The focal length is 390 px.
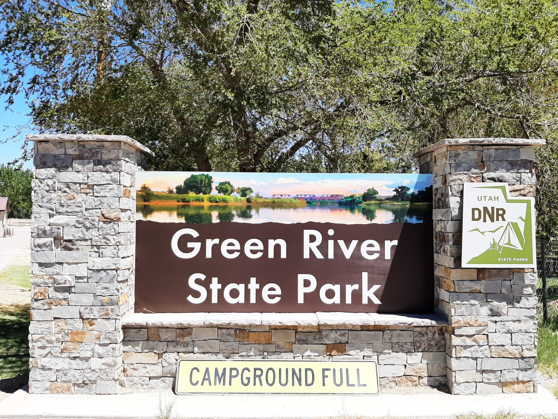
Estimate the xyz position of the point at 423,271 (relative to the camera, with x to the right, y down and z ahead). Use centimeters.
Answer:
(190, 82, 516)

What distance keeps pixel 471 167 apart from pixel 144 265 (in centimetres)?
429

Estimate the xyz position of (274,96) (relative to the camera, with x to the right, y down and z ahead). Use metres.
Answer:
(-0.08, -2.11, 7.34)

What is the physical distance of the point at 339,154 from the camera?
304 inches

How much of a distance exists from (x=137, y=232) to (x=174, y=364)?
1709mm

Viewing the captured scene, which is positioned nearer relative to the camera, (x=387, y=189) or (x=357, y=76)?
(x=387, y=189)

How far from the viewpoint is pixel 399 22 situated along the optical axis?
26.5 feet

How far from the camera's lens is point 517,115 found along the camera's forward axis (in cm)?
690

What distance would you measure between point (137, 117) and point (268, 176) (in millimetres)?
3782

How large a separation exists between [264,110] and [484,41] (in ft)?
13.8

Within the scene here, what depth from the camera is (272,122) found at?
8.02 meters

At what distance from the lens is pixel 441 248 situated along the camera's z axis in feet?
16.2

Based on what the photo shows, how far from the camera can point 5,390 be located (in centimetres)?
477

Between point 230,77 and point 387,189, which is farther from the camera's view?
point 230,77

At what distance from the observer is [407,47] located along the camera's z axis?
716 centimetres

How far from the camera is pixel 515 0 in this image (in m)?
7.37

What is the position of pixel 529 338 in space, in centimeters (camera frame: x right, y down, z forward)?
(301, 155, 471)

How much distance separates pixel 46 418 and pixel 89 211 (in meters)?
2.20

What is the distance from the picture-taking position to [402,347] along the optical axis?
484 centimetres

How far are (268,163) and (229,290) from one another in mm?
3768

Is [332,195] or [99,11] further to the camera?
[99,11]
